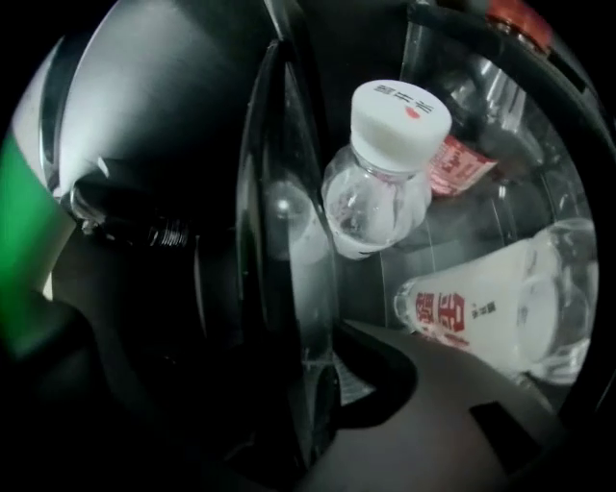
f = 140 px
> I need to know which of the spot at pixel (x=183, y=244) and the spot at pixel (x=392, y=267) is farther from the camera. Answer in a sentence.
My answer is the spot at pixel (x=183, y=244).
> I need to know which of the spot at pixel (x=389, y=307) and the spot at pixel (x=422, y=290) is farther from the camera. Answer in a sentence.
My answer is the spot at pixel (x=389, y=307).
> how far away is the spot at pixel (x=343, y=289) from the camera in this shot
Measure in cm. Answer in a sentence.
The camera is 20.7cm from the spot at pixel (x=343, y=289).
